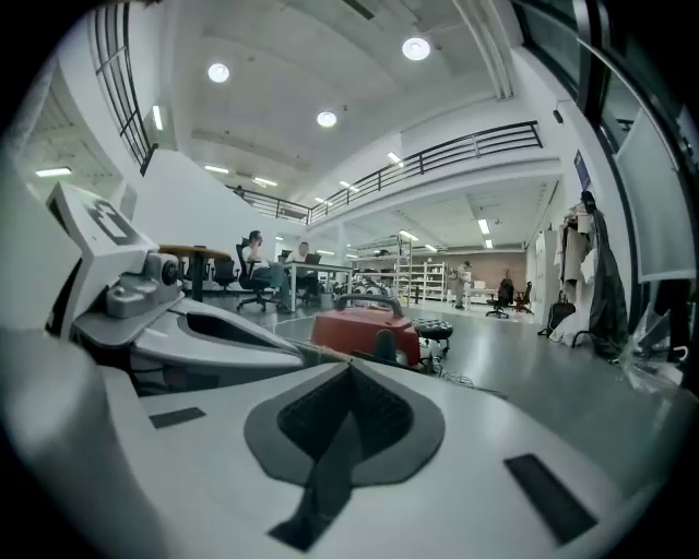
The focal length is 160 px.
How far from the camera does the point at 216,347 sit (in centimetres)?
6.9

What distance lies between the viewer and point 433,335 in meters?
0.881

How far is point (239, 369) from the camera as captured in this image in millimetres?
68

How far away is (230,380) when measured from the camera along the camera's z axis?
6.4 cm

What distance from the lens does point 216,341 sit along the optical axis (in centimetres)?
7.3

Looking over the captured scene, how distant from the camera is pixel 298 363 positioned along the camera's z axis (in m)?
0.097

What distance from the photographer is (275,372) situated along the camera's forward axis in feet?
0.271

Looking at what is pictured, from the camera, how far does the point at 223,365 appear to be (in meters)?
0.062

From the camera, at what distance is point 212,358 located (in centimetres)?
6.1

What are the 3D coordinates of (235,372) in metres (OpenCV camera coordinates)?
(-0.059, 0.047, 0.066)
